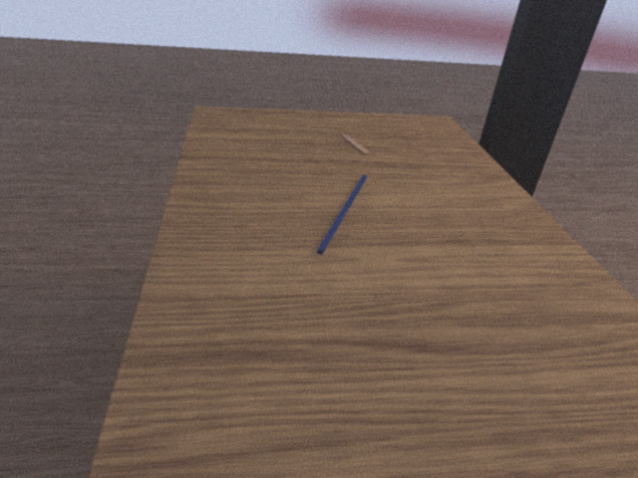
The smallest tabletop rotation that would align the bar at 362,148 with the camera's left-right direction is 64°.
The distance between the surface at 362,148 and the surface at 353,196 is 0.241 m.
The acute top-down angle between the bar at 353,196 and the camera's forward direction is 15°.
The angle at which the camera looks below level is 34°.
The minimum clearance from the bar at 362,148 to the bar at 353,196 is 0.116 m.
